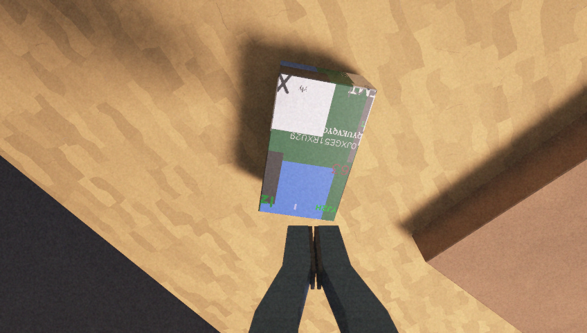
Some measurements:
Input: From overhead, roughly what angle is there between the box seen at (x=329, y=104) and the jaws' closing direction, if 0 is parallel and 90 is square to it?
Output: Approximately 80 deg
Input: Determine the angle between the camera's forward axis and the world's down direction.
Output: Approximately 30 deg
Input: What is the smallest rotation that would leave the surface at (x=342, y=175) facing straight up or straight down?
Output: Approximately 0 deg
